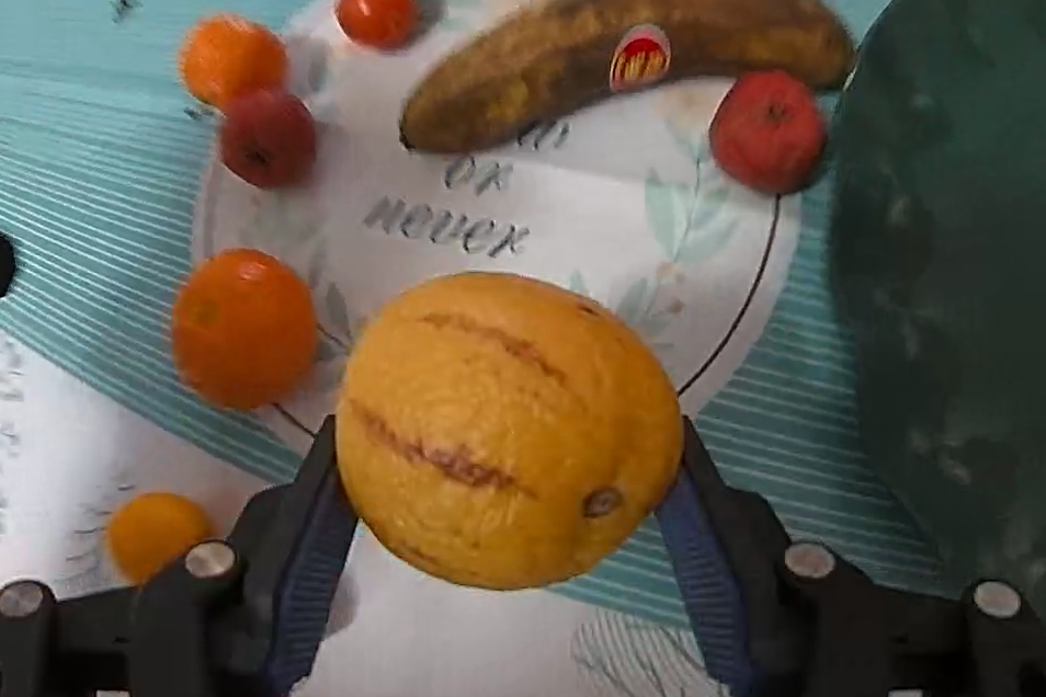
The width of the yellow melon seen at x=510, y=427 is 5.0 cm.
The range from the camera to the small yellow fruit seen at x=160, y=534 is 16.3 cm.
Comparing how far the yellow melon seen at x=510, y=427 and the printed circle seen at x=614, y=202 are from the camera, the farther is the printed circle.
